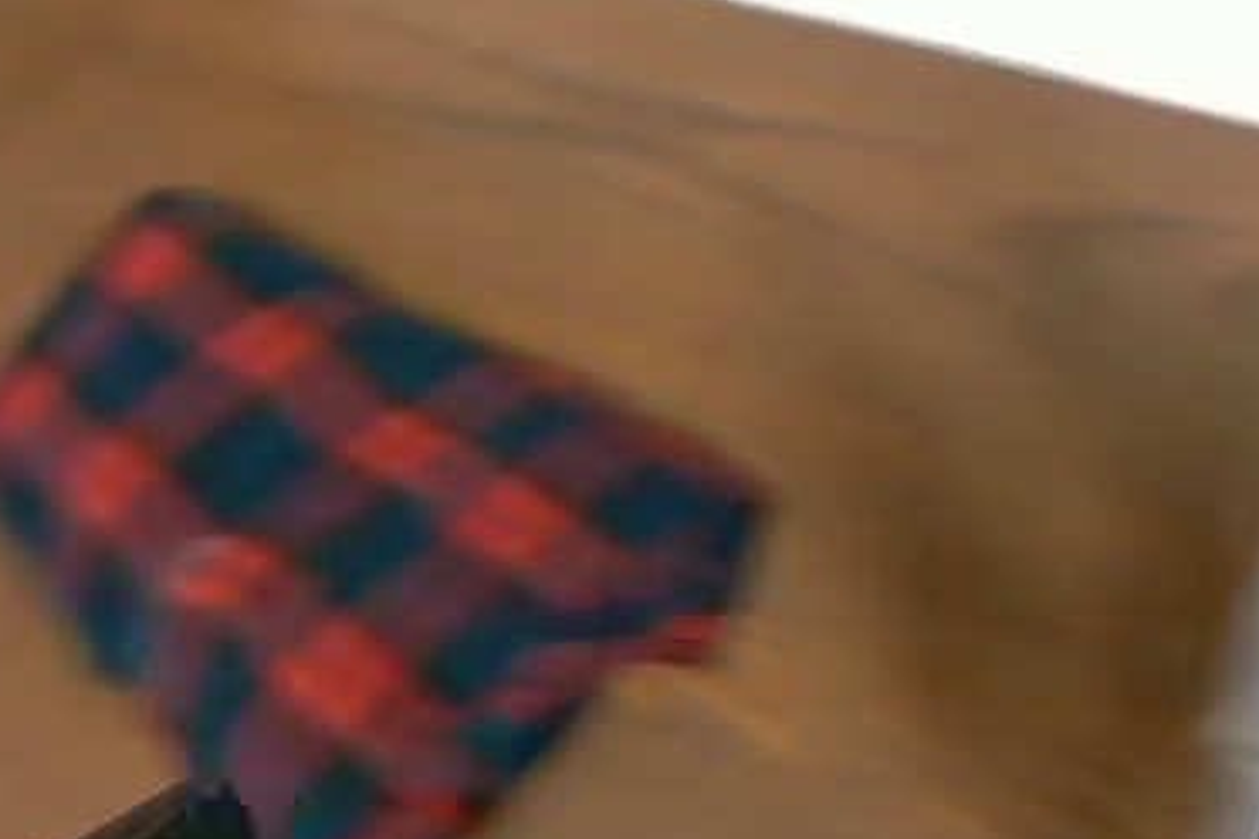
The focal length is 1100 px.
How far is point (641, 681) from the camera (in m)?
0.403
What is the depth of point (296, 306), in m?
0.459
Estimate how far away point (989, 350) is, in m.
0.457
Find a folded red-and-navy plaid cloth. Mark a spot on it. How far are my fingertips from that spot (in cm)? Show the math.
Where the fingertips would meet: pixel (725, 831), depth: about 9.5 cm
Folded red-and-navy plaid cloth: pixel (353, 563), depth: about 38.0 cm
Forward = object depth - fingertip depth = 38.0 - 9.5 = 28.5 cm
Right of the fingertips: about -13.2 cm
Down from the fingertips: about 0.8 cm
Straight-line distance = sqrt(forward^2 + right^2 + down^2) = sqrt(28.5^2 + (-13.2)^2 + 0.8^2) = 31.4 cm
